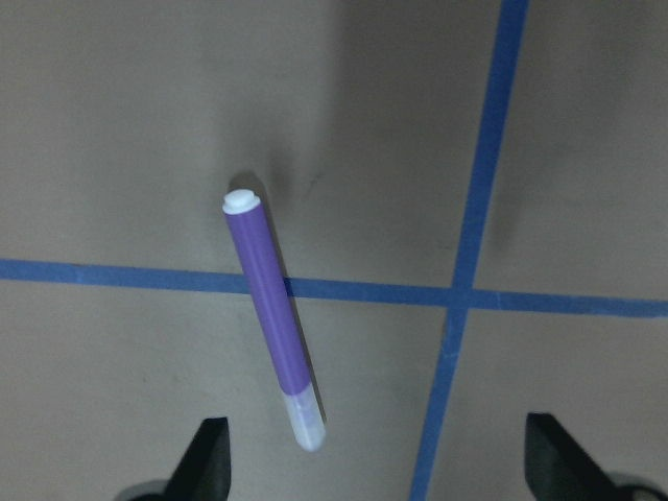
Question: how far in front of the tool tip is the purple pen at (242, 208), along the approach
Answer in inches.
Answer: ~1.6 inches

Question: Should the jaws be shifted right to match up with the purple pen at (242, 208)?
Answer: No

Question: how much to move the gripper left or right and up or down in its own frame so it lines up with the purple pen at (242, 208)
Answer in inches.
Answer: Left: 2.0 inches, up: 2.8 inches

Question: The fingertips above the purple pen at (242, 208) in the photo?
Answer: No

